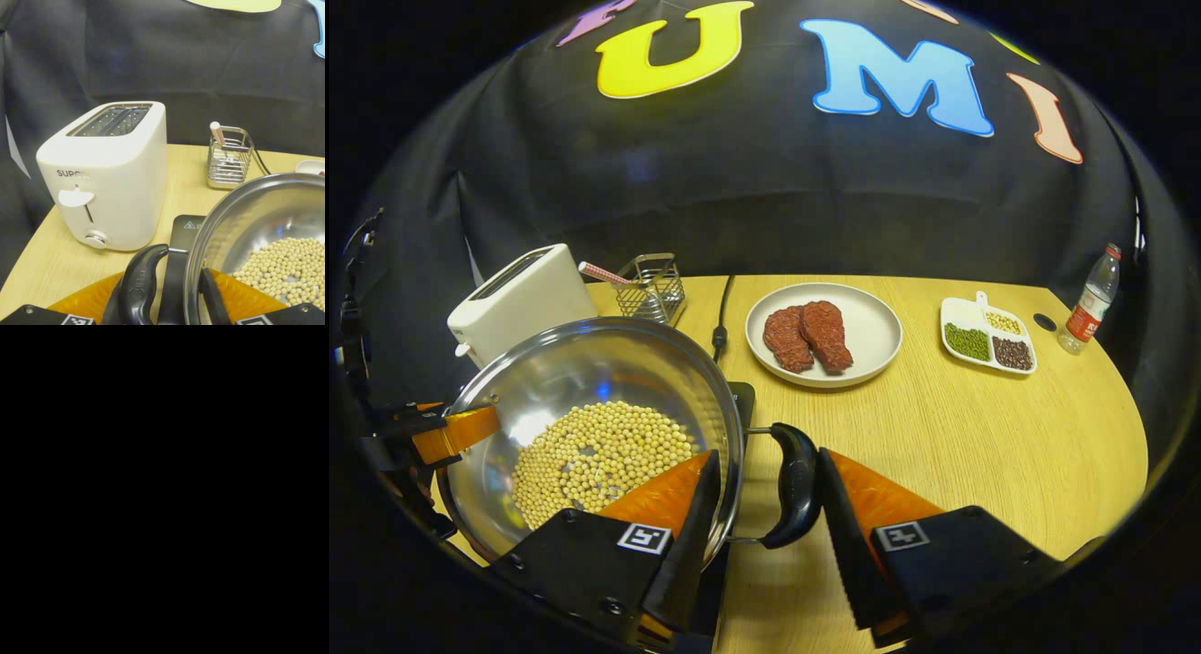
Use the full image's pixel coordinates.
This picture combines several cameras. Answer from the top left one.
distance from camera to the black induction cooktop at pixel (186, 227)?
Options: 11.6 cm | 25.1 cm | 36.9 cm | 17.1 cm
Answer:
25.1 cm
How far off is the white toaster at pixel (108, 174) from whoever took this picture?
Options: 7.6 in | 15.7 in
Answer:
7.6 in
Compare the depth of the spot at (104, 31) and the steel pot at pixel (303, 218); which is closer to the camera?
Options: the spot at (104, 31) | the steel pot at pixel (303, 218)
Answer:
the steel pot at pixel (303, 218)
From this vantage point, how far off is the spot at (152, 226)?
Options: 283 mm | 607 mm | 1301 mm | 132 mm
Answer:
283 mm
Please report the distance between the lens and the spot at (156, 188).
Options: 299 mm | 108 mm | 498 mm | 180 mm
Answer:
299 mm
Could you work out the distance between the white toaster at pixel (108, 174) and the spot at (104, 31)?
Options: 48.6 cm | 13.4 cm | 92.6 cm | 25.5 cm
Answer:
48.6 cm
